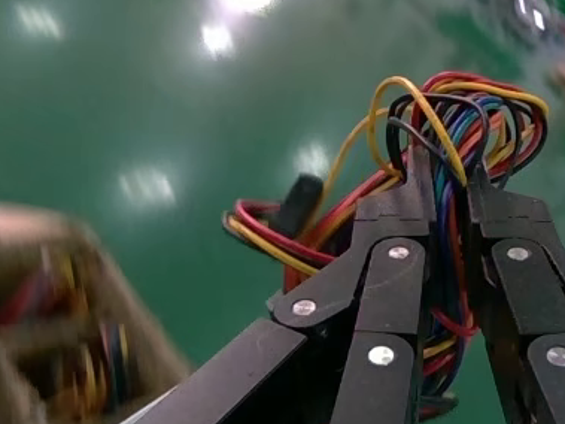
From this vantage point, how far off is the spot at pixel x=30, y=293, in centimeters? Approximately 54.0 cm.
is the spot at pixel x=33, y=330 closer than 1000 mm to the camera Yes.
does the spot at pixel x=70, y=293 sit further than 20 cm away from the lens Yes.
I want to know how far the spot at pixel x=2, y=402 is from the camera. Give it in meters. Approximately 0.502 m.
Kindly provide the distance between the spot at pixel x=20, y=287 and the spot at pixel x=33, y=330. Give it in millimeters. Approximately 51 mm.
